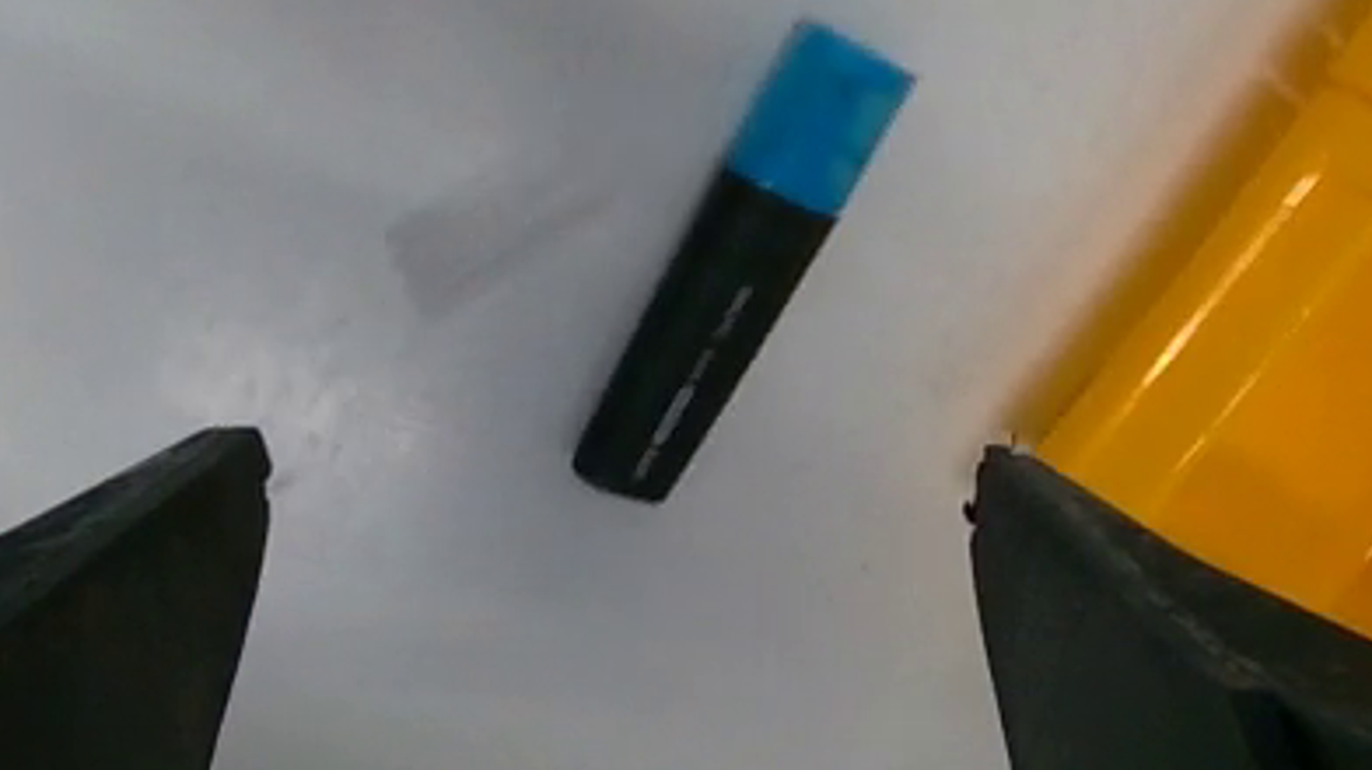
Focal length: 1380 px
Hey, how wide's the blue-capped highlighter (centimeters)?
2.4
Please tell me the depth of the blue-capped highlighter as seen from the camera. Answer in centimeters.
26.5
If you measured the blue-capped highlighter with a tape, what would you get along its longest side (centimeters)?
10.3
